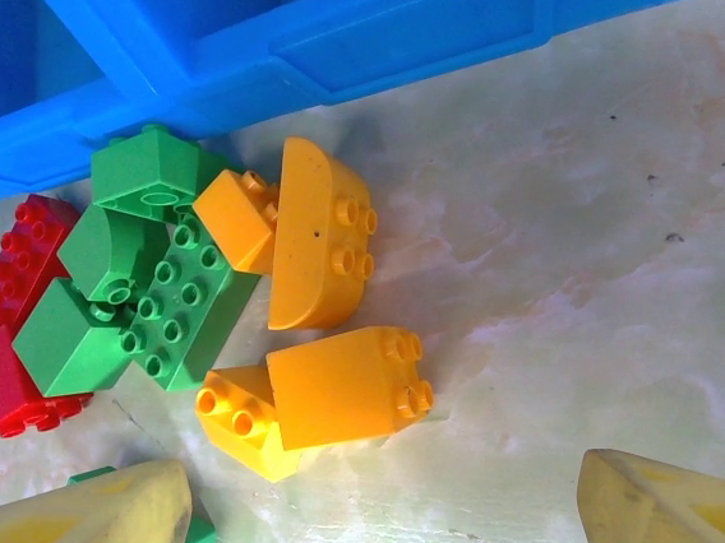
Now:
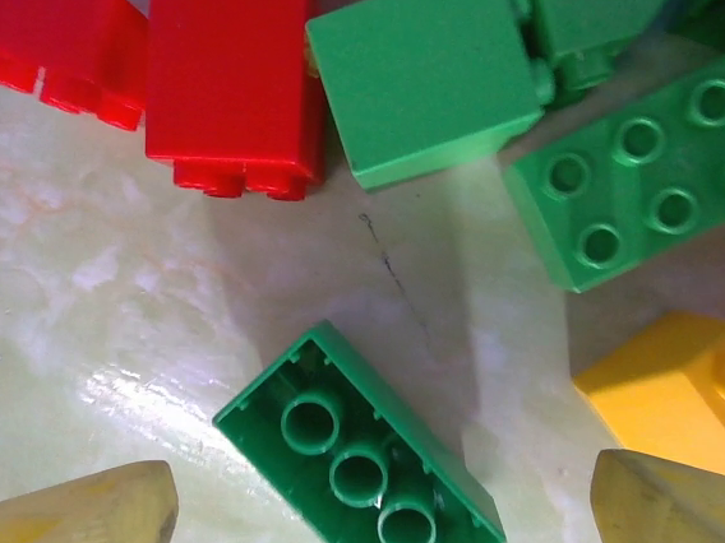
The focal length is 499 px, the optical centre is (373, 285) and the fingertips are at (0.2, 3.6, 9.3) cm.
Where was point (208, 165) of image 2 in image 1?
[5, 422]
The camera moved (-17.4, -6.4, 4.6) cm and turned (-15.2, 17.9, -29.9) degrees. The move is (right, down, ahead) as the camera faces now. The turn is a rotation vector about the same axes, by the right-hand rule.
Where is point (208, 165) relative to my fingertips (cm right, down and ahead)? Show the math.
In image 1: (5, 422)
Lens distortion: small
With the camera's turn undone = (5, 422) rotated by (15.2, -17.9, 29.9) degrees = (-319, -16)
Disparity in x = -319 - 208 = -527 px
Pixels from centre = -319 - 373 = -692 px
Depth = (focal length · move right - pixels from centre · move ahead) / disparity = (499 · (-17.4) - (-692) · 4.6) / (-527) = (-8682.6 - (-3183.2)) / (-527) = -5499.4 / (-527) = 10.4 cm
Right of the camera = (x - centre x) · depth / focal length = (208 - 373) · 10.4 / 499 = -3.4 cm
Down from the camera = (y - centre y) · depth / focal length = (165 - 285) · 10.4 / 499 = -2.5 cm
From the fingertips = (right, down, depth) - fingertips = (-3.4, -2.5, 10.4) - (0.2, 3.6, 9.3) = (-3.6, -6.1, 1.1) cm
Between the fingers? no
